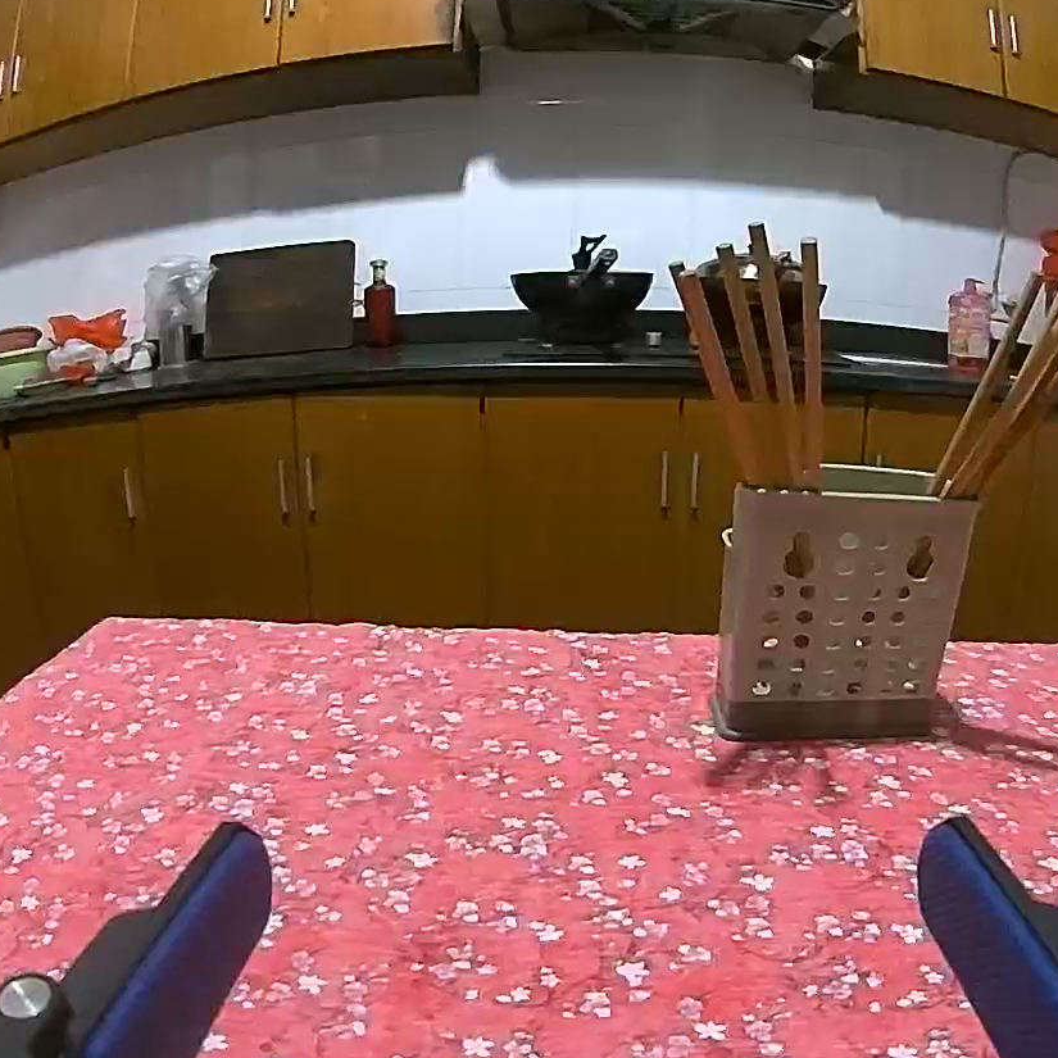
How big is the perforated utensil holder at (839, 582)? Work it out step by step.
Physical size ≈ 15.5 cm
Edges: (833, 737), (856, 466)
Size in pixels = √((856 − 833)² + (737 − 466)²) = 272 px
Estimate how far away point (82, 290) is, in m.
1.808
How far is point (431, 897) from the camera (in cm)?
30.3
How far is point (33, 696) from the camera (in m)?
0.432
